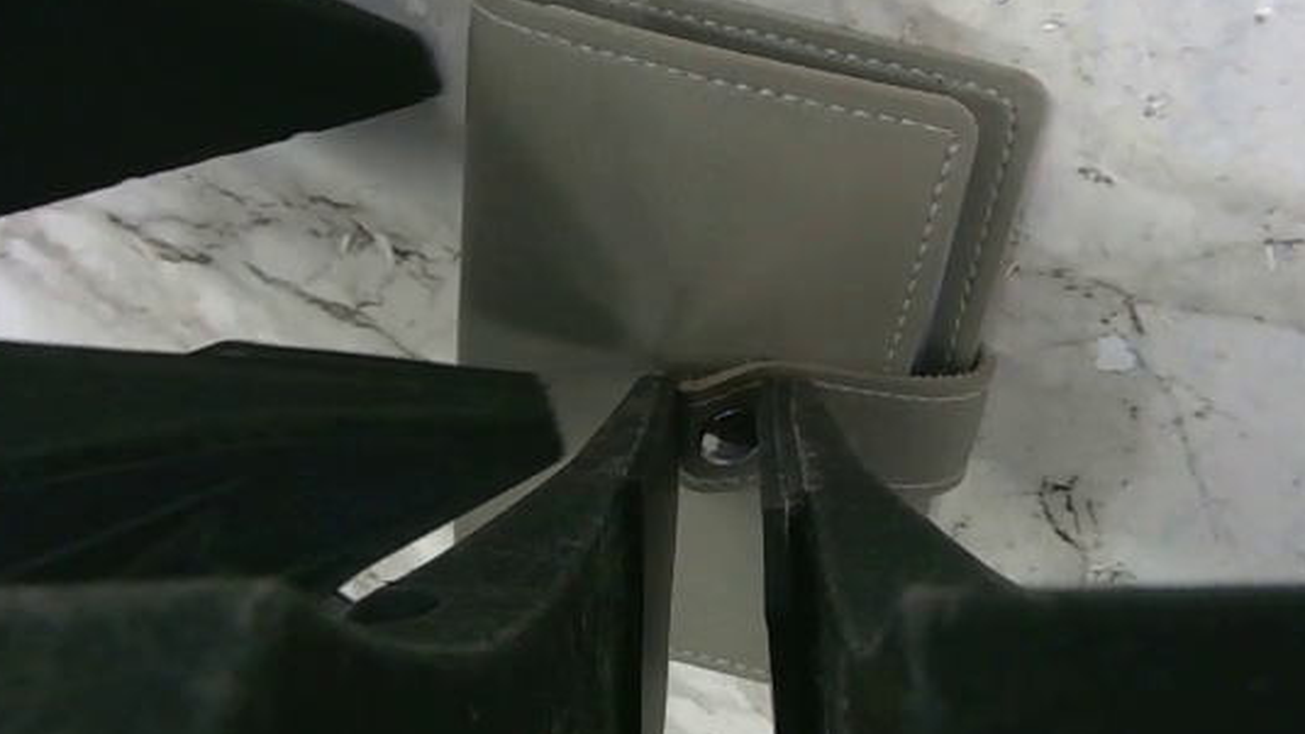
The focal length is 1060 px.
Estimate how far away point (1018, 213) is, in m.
0.15
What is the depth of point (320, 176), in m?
0.20
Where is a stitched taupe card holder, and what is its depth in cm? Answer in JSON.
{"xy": [747, 169], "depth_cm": 14.2}
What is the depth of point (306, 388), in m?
0.11
